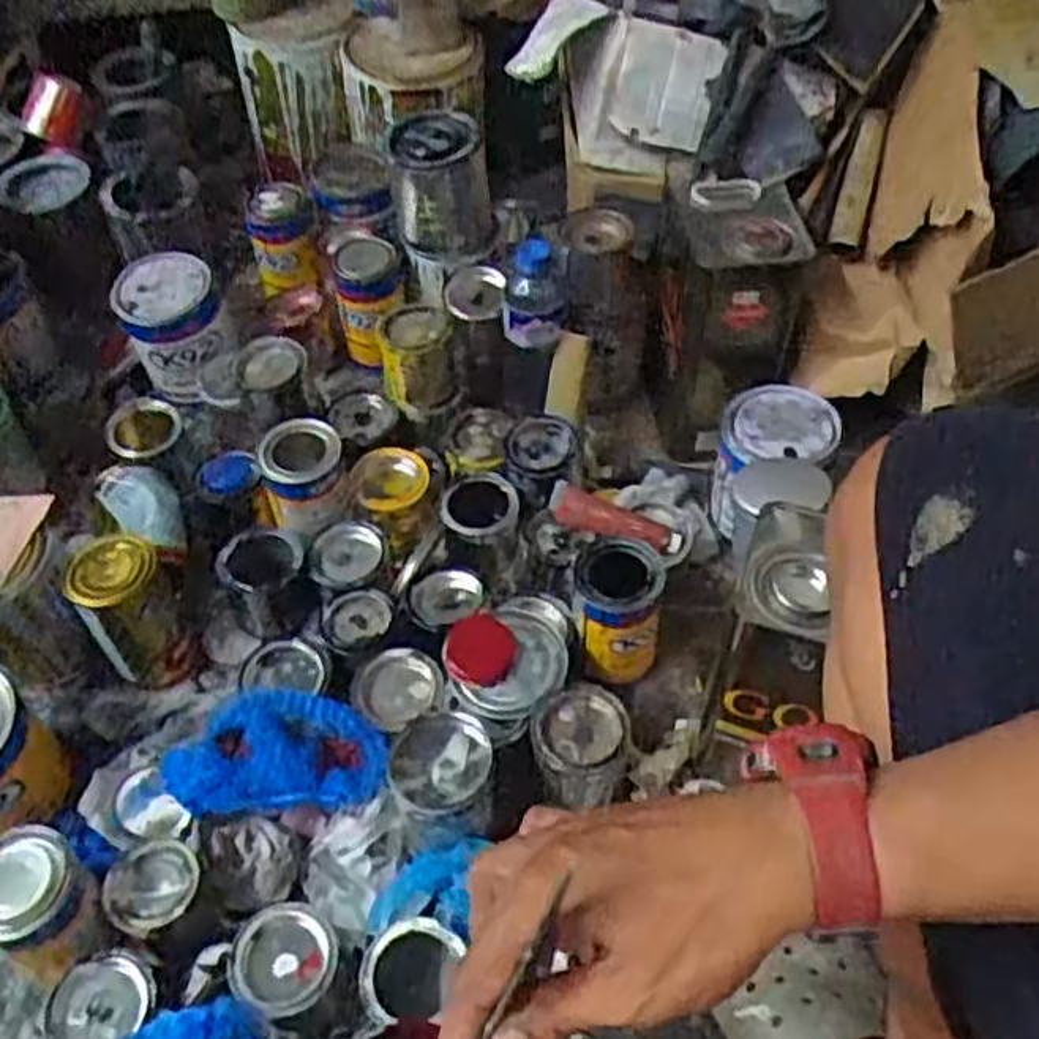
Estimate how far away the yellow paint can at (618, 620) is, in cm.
84.8
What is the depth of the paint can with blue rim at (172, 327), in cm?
103.1
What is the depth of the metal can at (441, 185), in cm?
100.9
